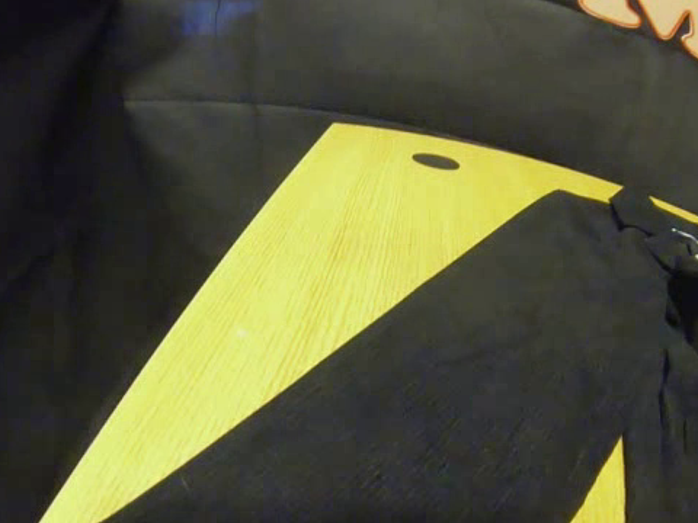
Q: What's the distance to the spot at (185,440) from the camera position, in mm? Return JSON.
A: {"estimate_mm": 158}
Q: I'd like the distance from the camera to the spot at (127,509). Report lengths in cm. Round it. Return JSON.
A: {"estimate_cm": 12}
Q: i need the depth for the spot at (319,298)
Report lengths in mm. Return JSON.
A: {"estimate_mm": 255}
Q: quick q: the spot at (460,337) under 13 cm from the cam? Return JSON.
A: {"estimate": false}
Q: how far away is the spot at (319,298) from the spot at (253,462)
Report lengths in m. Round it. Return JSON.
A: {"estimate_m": 0.12}
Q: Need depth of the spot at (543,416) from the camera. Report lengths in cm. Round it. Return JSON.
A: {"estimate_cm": 19}
